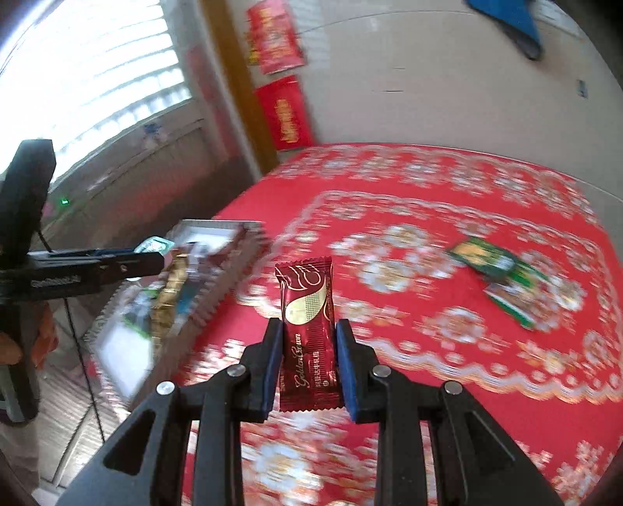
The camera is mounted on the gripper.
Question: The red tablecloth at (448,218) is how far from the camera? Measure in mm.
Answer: 315 mm from the camera.

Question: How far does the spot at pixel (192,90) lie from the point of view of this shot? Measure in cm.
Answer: 53.6 cm, roughly.

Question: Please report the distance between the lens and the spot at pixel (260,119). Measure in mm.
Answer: The spot at pixel (260,119) sits about 728 mm away.

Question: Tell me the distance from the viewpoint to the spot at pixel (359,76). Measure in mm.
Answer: 500 mm, roughly.

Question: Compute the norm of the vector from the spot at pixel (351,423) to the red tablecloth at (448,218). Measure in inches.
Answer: About 12.0 in, straight-line.

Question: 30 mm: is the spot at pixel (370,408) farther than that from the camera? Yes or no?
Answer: Yes

